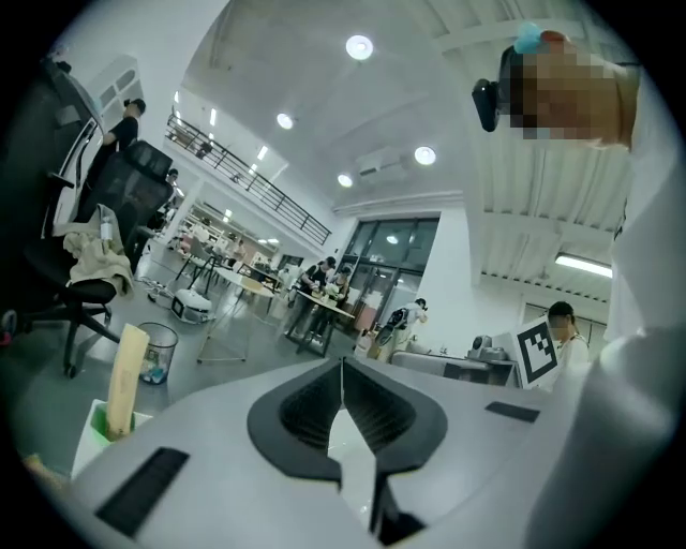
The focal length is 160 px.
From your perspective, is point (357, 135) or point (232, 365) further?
point (357, 135)

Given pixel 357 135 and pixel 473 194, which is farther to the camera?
pixel 357 135

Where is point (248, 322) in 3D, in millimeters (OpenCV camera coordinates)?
(-1519, 705, 2299)

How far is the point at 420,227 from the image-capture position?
5.215 meters

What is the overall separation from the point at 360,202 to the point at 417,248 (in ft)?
11.276

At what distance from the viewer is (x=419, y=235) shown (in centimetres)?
512.8

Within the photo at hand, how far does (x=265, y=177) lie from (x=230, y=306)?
5.768 metres

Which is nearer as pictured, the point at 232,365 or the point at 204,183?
the point at 232,365

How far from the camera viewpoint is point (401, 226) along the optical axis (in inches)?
228.05

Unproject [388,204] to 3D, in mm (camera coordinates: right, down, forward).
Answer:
(1727, -2859, 5830)

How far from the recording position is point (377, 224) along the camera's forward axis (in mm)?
6596

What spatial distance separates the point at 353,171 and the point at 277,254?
4.957m

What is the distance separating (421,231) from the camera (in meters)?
5.132

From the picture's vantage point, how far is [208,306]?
4.930 feet

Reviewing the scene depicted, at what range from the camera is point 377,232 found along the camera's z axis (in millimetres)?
6491

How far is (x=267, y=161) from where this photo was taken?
5.541m

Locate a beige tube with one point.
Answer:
[127, 375]

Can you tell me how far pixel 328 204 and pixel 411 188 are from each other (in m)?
4.061
